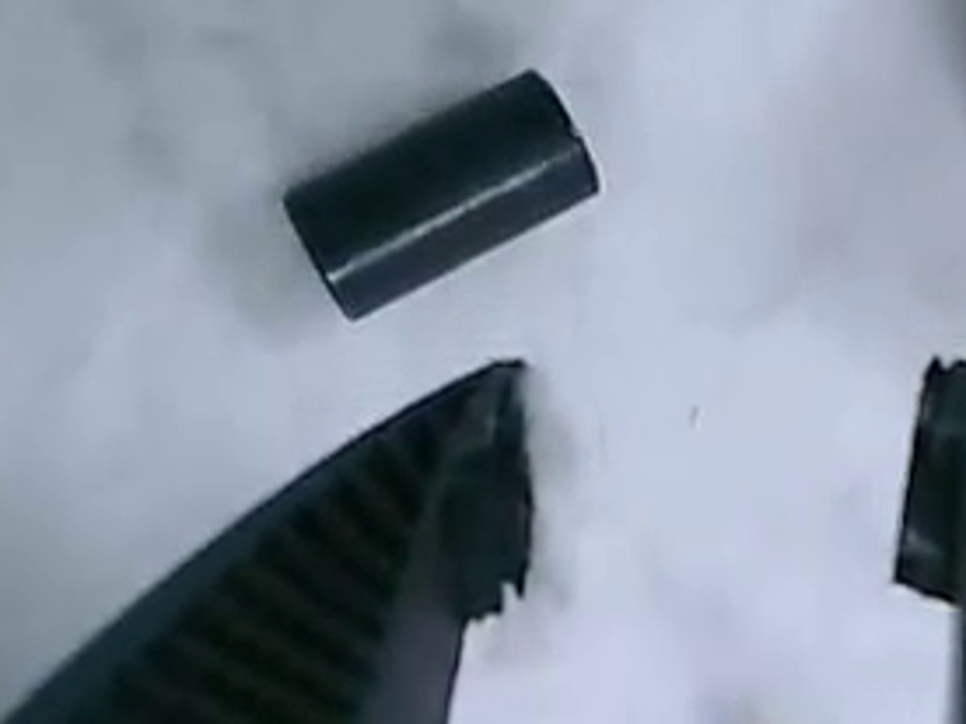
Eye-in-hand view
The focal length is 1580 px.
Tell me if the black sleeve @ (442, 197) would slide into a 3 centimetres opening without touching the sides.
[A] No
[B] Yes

[B] Yes

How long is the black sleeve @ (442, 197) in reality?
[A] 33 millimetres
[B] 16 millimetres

[A] 33 millimetres

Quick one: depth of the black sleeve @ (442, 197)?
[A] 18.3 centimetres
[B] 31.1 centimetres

[A] 18.3 centimetres

